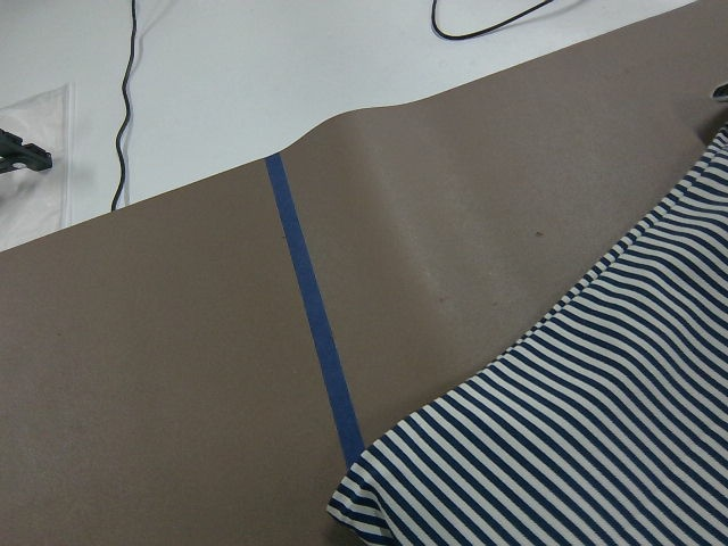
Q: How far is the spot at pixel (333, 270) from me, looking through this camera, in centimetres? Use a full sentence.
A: From the look of it, the spot at pixel (333, 270) is 28.4 cm from the camera.
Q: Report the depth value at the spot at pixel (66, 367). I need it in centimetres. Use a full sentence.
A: The spot at pixel (66, 367) appears at a camera distance of 28.7 cm.
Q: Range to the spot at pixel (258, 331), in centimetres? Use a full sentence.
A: The camera sees the spot at pixel (258, 331) at a depth of 27.5 cm.
